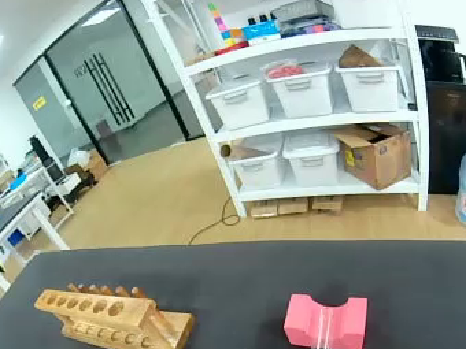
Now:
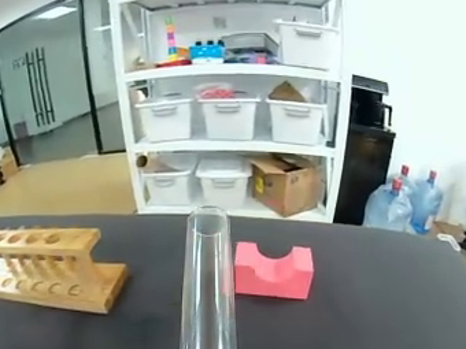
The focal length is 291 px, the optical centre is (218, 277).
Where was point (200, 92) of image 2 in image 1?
[267, 72]
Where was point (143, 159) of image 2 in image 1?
[226, 148]
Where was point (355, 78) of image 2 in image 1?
[421, 29]
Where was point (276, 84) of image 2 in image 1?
[342, 49]
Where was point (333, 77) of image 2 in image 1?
[398, 34]
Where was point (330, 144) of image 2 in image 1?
[413, 106]
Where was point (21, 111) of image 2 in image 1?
[98, 113]
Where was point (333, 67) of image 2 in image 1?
[395, 23]
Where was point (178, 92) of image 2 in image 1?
[246, 73]
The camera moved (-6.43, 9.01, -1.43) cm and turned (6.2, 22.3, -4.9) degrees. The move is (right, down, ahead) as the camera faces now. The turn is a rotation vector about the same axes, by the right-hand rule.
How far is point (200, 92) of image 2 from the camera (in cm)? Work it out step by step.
Same point in image 1: (267, 72)
Lens distortion: too large to triangulate
Depth by eye ≈ 119.9 cm
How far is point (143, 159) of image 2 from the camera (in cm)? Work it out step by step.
Same point in image 1: (226, 148)
Lens distortion: too large to triangulate
Depth by eye ≈ 145.7 cm
